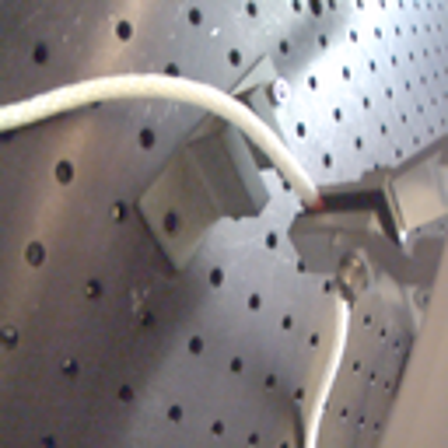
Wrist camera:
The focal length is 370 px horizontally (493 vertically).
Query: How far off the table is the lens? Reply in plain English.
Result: The camera is at 5.2 in.
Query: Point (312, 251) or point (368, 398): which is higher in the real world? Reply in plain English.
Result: It's point (312, 251).
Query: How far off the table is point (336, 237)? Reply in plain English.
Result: Its height is 2.5 in.
